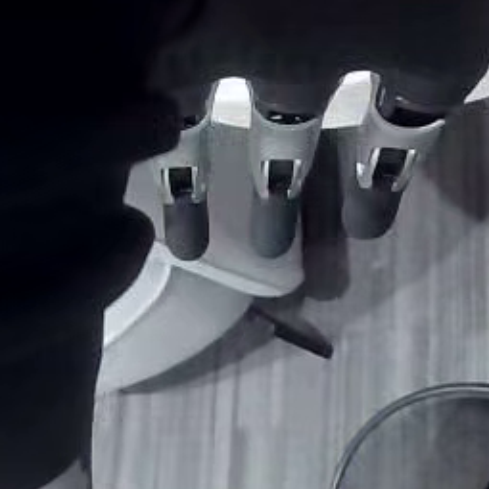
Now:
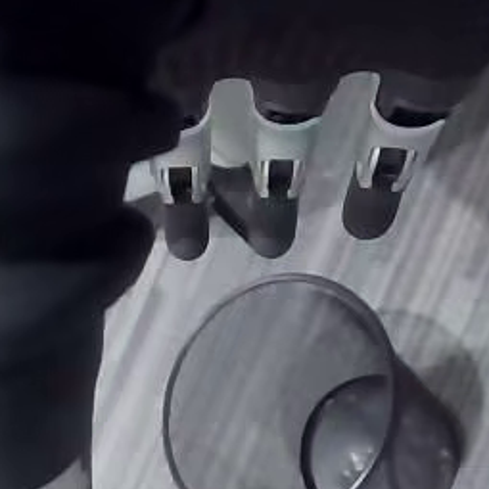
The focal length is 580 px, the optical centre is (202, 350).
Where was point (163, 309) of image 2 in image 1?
[250, 449]
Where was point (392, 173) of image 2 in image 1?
on the gripper
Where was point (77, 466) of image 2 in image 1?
on the gripper
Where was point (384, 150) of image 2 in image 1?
on the gripper
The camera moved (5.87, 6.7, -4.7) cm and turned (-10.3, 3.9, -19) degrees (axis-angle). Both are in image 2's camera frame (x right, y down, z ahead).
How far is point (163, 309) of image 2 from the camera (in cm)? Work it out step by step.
Match in image 1: (250, 449)
Lens distortion: small
Without the rotation = (250, 449) rotated by (10.3, -3.9, 19) degrees = (193, 349)
Disparity in y = 349 - 309 = 40 px
Pixels from centre = 349 - 350 = -1 px
Depth = (focal length * move down - pixels from centre * move ahead) / disparity = (580 * 6.7 - (-1) * (-4.7)) / 40 = (3886 - 4.7) / 40 = 3881.3 / 40 = 97.0 cm
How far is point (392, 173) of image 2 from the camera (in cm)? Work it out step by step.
Match in image 1: it moves with the camera, so can't triangulate
Estimated depth: about 14.9 cm
